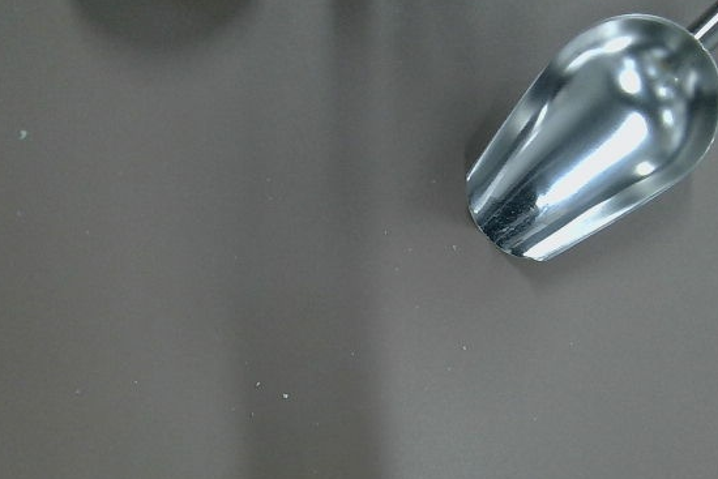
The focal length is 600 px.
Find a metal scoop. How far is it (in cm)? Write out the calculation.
Position in the image: (618, 120)
Edge pixels: (568, 43), (693, 168)
Size in pixels = sqrt((693 - 568)**2 + (168 - 43)**2) = 177 px
Real size ~ 9.7 cm
Depth = focal length * real size / size in pixels = 600 * 9.7 / 177 = 32.9 cm
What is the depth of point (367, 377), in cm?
38.1
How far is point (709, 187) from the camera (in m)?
0.359
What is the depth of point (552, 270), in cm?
36.8
